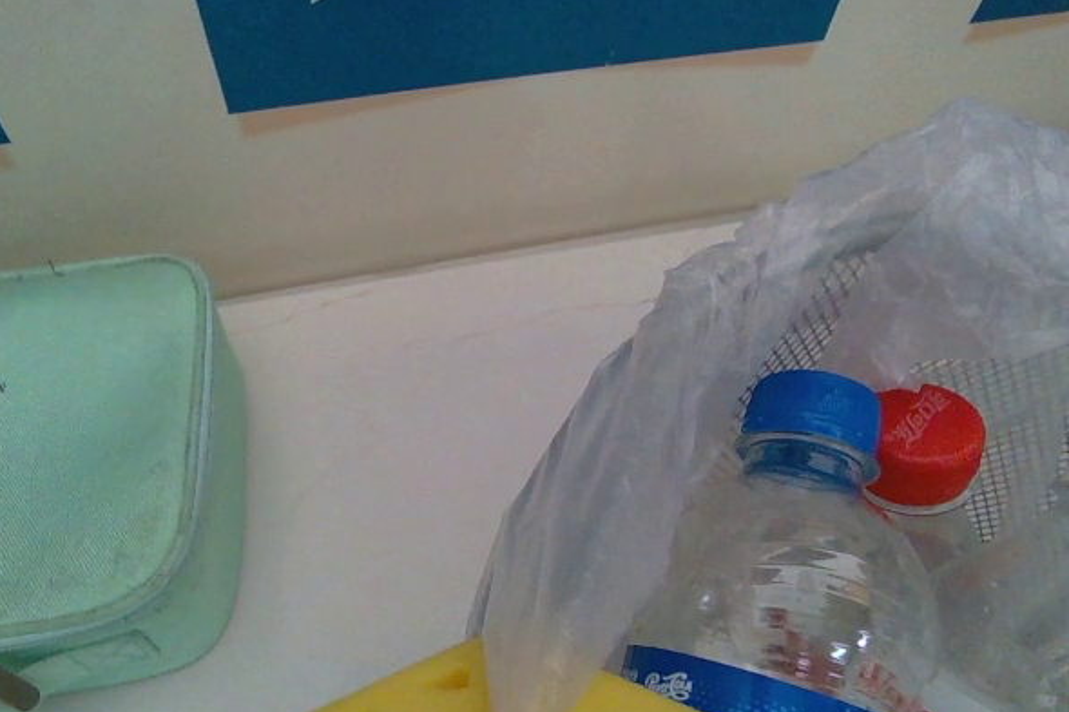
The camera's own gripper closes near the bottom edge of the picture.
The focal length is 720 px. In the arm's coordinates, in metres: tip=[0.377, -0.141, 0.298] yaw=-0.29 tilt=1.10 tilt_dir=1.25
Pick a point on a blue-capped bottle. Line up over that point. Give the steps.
Blue-capped bottle: at (798, 616)
Where the gripper would land: (502, 680)
Gap right in the image: about 0.060 m
Gap up in the image: about 0.024 m
Image right, in the arm's axes = (cos(yaw), sin(yaw)) = (cos(-0.29), sin(-0.29)) = (0.958, -0.286)
Image up, in the arm's axes = (-sin(yaw), cos(yaw)) = (0.286, 0.958)
Move = gap right * image right + gap up * image up = 0.060 * (0.958, -0.286) + 0.024 * (0.286, 0.958) = (0.064, 0.006) m
Target = tip + move = (0.377, -0.141) + (0.064, 0.006) = (0.441, -0.135) m
Distance to move = sqrt(0.064^2 + 0.006^2) = 0.064 m
Lined up to begin with (within 0.02 m)? 0.064 >= 0.02, so no
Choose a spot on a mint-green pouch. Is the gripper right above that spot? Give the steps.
Mint-green pouch: at (55, 453)
Where the gripper would land: (502, 680)
Gap right in the image: about -0.202 m
Gap up in the image: about 0.163 m
Image right, in the arm's axes = (cos(yaw), sin(yaw)) = (cos(-0.29), sin(-0.29)) = (0.958, -0.286)
Image up, in the arm's axes = (-sin(yaw), cos(yaw)) = (0.286, 0.958)
Move = gap right * image right + gap up * image up = -0.202 * (0.958, -0.286) + 0.163 * (0.286, 0.958) = (-0.147, 0.214) m
Target = tip + move = (0.377, -0.141) + (-0.147, 0.214) = (0.230, 0.073) m
Distance to move = sqrt((-0.147)^2 + 0.214^2) = 0.260 m
Lined up (within 0.02 m)? 0.260 >= 0.02, so no
